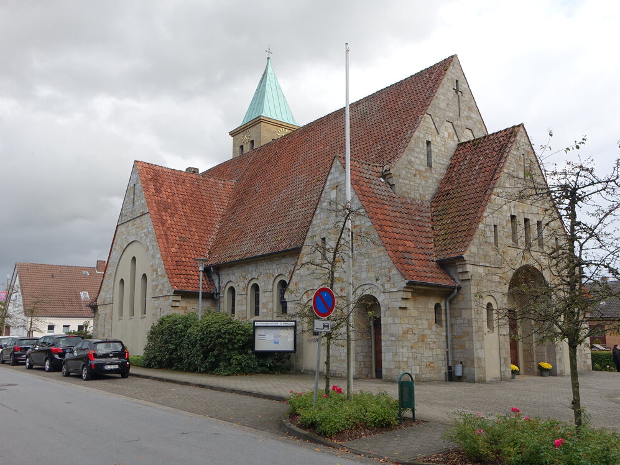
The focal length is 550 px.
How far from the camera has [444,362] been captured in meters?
18.4

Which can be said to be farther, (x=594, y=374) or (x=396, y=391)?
(x=594, y=374)

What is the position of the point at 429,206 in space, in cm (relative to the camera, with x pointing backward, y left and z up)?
(-2132, -465, 103)

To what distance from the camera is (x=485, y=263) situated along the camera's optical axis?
62.1 ft

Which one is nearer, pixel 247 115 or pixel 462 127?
pixel 462 127

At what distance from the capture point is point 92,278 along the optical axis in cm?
6358

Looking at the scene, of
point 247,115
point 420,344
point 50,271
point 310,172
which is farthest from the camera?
point 50,271

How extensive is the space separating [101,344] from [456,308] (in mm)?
13346

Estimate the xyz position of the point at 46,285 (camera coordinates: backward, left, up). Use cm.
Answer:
(-5884, 2796, -566)

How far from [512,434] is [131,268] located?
86.9ft

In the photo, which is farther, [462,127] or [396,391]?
[462,127]

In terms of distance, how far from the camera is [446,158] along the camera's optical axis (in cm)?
2287

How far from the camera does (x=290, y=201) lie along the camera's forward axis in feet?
84.8

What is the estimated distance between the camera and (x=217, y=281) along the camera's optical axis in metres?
28.0

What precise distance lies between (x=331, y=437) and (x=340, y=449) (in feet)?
1.65

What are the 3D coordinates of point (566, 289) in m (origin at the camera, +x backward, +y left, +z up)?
(-8.70, -4.10, -0.91)

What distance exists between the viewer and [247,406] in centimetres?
1384

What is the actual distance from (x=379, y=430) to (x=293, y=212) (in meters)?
15.4

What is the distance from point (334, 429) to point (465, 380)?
9.61 meters

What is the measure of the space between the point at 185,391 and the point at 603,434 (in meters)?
12.7

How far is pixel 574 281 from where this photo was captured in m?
8.08

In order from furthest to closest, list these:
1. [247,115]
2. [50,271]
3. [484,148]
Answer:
1. [50,271]
2. [247,115]
3. [484,148]

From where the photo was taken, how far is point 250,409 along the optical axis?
1335 cm
